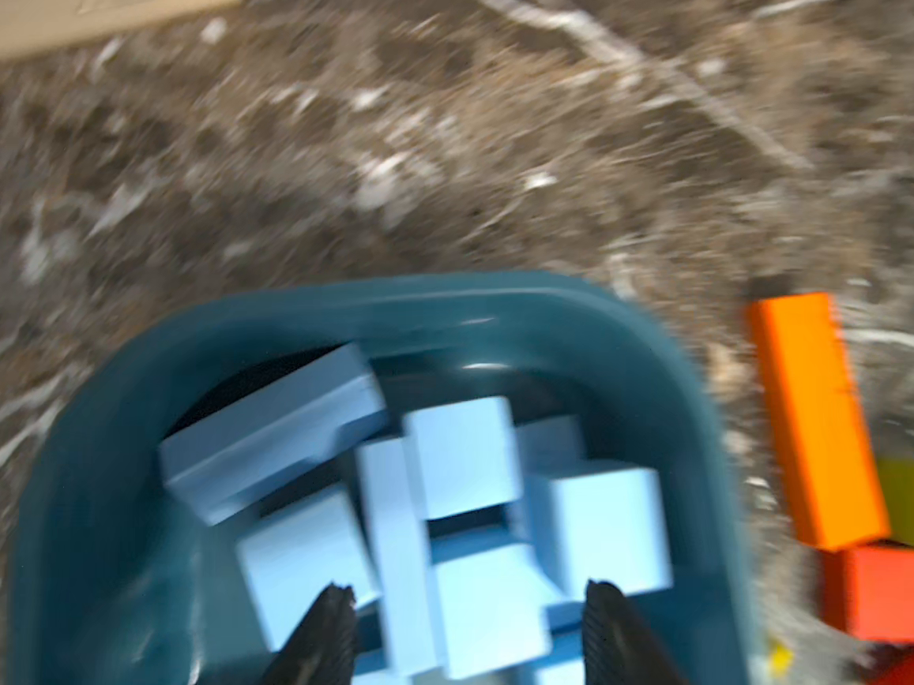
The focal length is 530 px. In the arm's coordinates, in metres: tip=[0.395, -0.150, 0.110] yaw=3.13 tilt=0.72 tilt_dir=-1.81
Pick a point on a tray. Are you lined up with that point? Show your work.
Tray: at (453, 303)
Spot straight below the gripper: (421, 540)
Error right in the picture ≈ 0.003 m
Error up in the picture ≈ 0.059 m
Picture right, in the arm's axes = (cos(yaw), sin(yaw)) = (cos(3.13), sin(3.13)) = (-1.000, 0.012)
Picture up, in the arm's axes = (-sin(yaw), cos(yaw)) = (-0.012, -1.000)
Move = error right · picture right + error up · picture up = 0.003 · (-1.000, 0.012) + 0.059 · (-0.012, -1.000) = (-0.004, -0.059) m
New position = tip + move = (0.395, -0.150) + (-0.004, -0.059) = (0.391, -0.209) m
Distance to move = √((-0.004)² + (-0.059)²) = 0.059 m
Lined up (within 0.02 m)? 0.059 ≥ 0.02, so no
